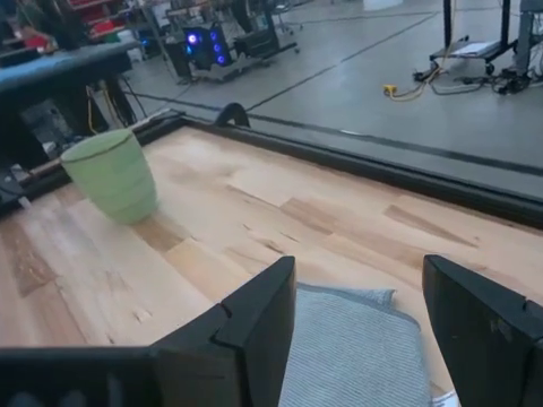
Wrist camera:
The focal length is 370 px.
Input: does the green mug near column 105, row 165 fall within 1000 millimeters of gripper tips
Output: yes
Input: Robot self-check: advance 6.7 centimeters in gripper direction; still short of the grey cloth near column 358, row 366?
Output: yes
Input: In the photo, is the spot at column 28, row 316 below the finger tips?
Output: yes
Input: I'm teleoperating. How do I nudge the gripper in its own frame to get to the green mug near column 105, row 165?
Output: 269 millimeters left / 52 millimeters down / 321 millimeters forward
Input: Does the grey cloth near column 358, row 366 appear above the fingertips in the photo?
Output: no
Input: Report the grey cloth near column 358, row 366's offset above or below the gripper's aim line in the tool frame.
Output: 128 millimeters down
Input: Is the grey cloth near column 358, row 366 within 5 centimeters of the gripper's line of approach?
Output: no
